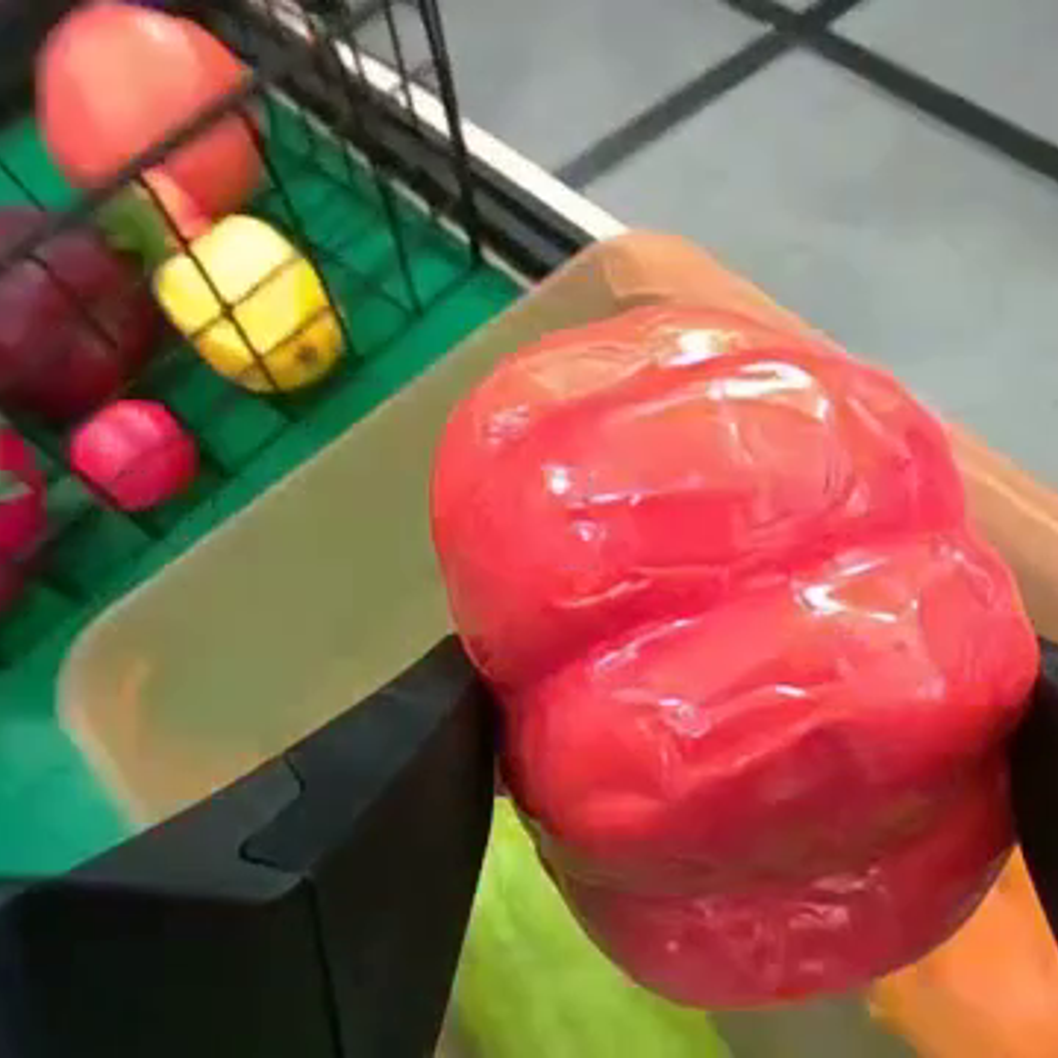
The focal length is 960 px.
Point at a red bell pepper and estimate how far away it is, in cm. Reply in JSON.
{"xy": [727, 677], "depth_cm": 8.2}
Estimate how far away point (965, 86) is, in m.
1.664
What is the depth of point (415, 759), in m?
0.076
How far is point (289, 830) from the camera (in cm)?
6.4
